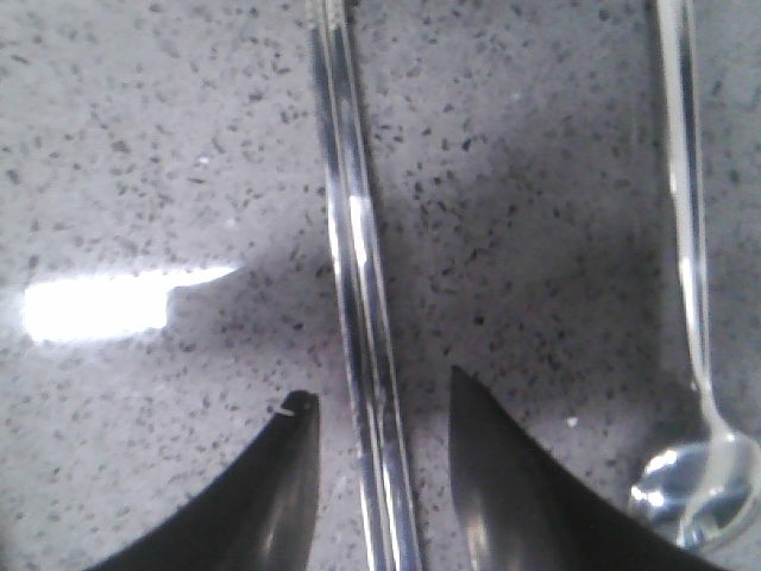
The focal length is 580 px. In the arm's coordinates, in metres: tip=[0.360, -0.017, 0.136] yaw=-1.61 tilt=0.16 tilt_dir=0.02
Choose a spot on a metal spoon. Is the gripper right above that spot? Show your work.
Metal spoon: pixel (702, 464)
Going straight down, the gripper lands at: (391, 381)
Error right in the image ≈ 0.079 m
Error up in the image ≈ -0.026 m
Image right, in the arm's axes = (cos(yaw), sin(yaw)) = (cos(-1.61), sin(-1.61)) = (-0.039, -0.999)
Image up, in the arm's axes = (-sin(yaw), cos(yaw)) = (0.999, -0.039)
Move = error right · image right + error up · image up = 0.079 · (-0.039, -0.999) + (-0.026) · (0.999, -0.039) = (-0.029, -0.078) m
Goal = tip + move = (0.360, -0.017) + (-0.029, -0.078) = (0.331, -0.095) m
Distance to move = √((-0.029)² + (-0.078)²) = 0.083 m
Lined up (within 0.02 m)? 0.083 ≥ 0.02, so no
